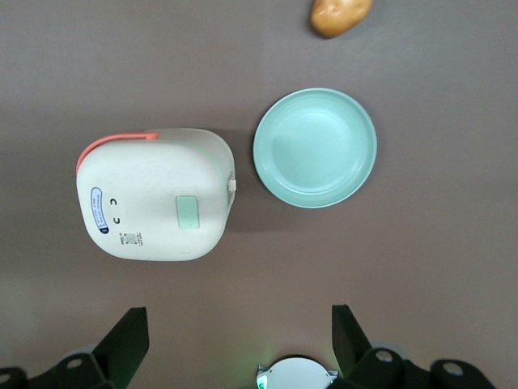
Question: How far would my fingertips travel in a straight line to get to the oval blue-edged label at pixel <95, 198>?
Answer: 30.9 cm

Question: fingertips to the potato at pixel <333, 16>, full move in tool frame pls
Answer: 10.5 cm right; 26.0 cm up; 30.3 cm forward

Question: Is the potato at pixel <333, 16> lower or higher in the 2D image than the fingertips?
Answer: higher

